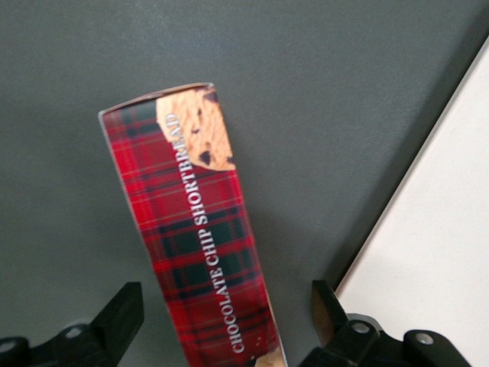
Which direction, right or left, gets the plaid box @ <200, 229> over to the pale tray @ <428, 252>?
right

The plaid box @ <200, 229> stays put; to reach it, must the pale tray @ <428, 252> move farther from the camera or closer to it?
closer

